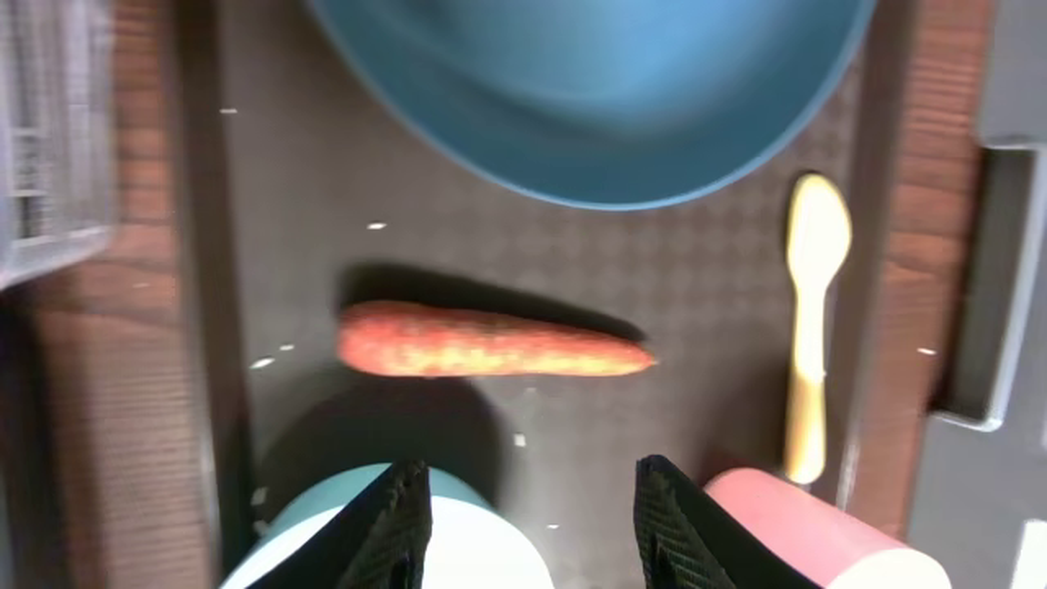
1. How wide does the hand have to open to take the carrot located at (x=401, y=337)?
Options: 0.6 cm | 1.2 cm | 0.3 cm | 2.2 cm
2.2 cm
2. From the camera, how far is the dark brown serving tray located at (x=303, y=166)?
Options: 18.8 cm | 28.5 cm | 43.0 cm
18.8 cm
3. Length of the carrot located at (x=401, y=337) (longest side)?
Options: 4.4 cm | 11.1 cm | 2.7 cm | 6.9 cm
11.1 cm
